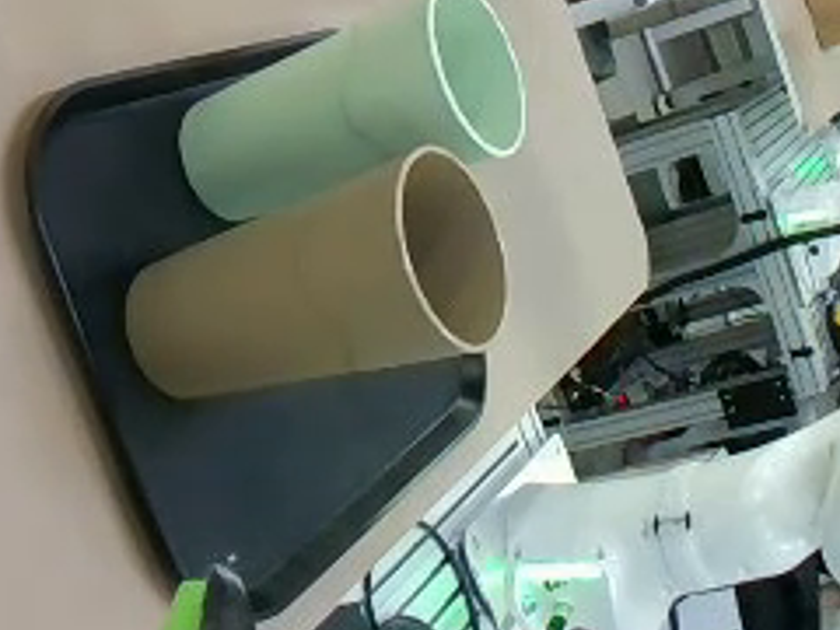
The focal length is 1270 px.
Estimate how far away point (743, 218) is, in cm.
277.7
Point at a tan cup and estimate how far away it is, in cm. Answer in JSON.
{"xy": [379, 274], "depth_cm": 48.7}
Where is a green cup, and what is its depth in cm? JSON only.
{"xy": [418, 78], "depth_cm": 55.6}
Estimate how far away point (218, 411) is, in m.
0.600
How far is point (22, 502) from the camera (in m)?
0.477
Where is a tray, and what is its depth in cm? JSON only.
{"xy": [271, 481], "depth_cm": 62.1}
